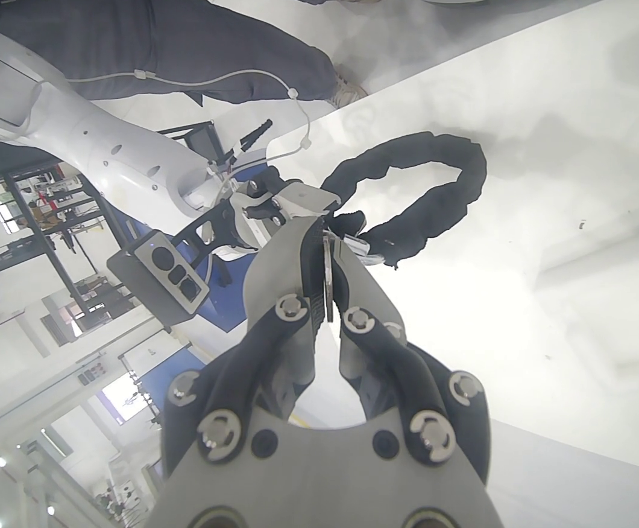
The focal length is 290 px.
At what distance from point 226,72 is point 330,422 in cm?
296.0

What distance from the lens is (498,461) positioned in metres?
1.58

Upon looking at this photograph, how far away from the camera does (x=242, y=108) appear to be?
152.6cm

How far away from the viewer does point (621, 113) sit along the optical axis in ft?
0.75

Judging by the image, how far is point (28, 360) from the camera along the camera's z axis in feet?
17.21

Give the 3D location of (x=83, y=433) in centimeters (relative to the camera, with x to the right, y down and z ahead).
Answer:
(-431.0, 310.0, 526.8)

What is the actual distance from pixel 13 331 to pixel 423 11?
25.103 feet

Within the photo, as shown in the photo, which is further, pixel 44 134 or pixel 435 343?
pixel 435 343

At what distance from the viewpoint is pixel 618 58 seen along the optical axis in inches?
8.26

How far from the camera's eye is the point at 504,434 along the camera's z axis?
56.31 inches

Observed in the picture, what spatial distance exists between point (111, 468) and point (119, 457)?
0.654 ft

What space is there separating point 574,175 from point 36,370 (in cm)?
723.0

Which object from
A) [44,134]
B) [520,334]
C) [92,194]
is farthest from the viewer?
[92,194]

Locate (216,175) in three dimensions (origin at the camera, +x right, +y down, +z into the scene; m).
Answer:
(-0.111, -0.095, 0.309)

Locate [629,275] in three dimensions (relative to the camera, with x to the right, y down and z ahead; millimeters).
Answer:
(334, 14, 282)

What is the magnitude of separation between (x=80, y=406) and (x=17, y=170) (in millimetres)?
5883

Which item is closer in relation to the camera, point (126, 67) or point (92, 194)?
point (126, 67)

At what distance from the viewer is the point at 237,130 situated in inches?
64.69

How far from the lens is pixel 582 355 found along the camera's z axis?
36.4 cm

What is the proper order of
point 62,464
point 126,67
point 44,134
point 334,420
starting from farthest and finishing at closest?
point 62,464
point 334,420
point 126,67
point 44,134

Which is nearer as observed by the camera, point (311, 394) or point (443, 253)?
point (443, 253)

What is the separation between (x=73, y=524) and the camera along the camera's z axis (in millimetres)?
4412

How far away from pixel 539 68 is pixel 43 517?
727.2cm
